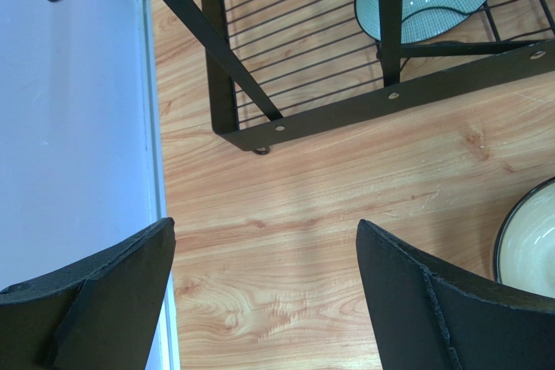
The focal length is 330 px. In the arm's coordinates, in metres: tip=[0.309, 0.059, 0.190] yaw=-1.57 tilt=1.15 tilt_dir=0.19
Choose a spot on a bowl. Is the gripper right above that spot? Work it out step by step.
Bowl: pixel (541, 251)
Where the gripper would land: (341, 251)
Gap right in the image ≈ 0.148 m
Gap up in the image ≈ -0.001 m
Image right, in the arm's axes = (cos(yaw), sin(yaw)) = (cos(-1.57), sin(-1.57)) = (0.001, -1.000)
Image up, in the arm's axes = (-sin(yaw), cos(yaw)) = (1.000, 0.001)
Move = gap right × image right + gap up × image up = 0.148 × (0.001, -1.000) + (-0.001) × (1.000, 0.001) = (-0.001, -0.148) m
Target = tip + move = (0.309, 0.059) + (-0.001, -0.148) = (0.308, -0.089) m
Length of the move = √((-0.001)² + (-0.148)²) = 0.148 m
Lined up (within 0.02 m)? 0.148 ≥ 0.02, so no
